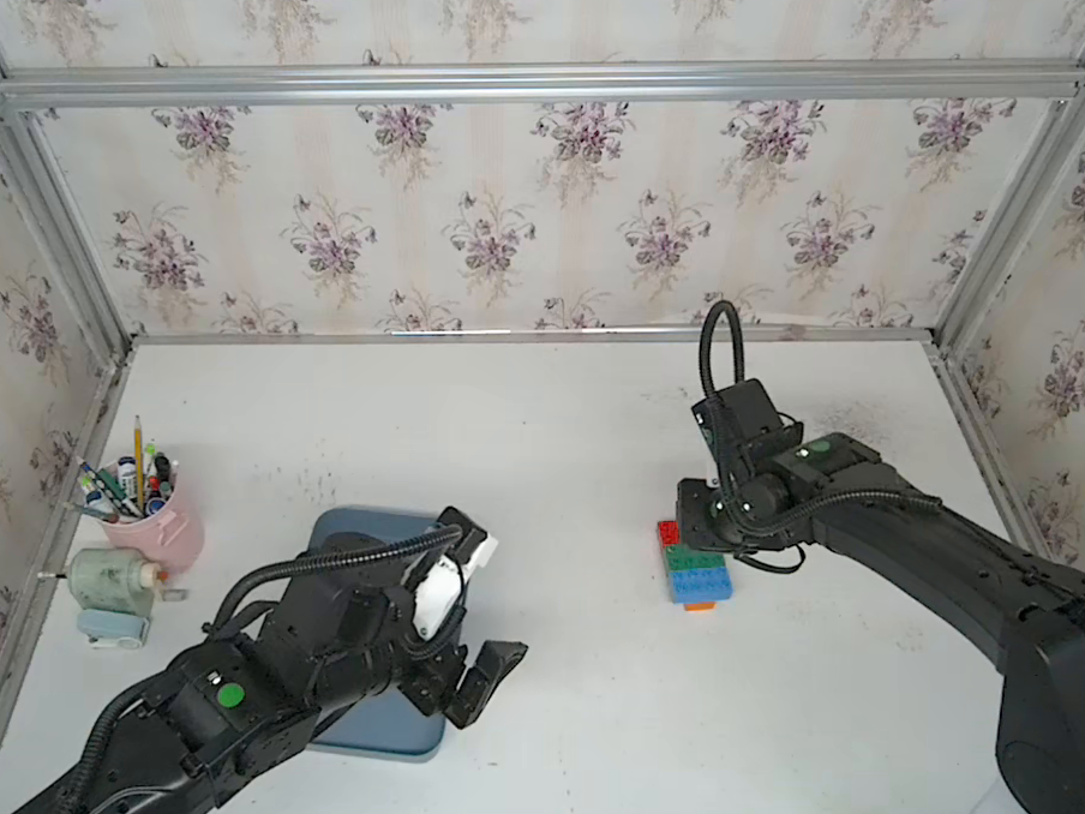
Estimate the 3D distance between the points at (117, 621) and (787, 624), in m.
0.718
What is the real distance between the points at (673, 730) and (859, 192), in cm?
71.0
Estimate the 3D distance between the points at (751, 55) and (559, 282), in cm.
38.0
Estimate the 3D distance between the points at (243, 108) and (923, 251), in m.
0.896
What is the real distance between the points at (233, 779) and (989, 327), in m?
1.132
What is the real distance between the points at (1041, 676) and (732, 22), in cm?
75.6
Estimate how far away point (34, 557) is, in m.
1.062
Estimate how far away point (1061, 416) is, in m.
1.064
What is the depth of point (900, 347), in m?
1.261
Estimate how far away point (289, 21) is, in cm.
94.7
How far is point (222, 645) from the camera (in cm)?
54.7
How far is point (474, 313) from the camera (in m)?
1.248
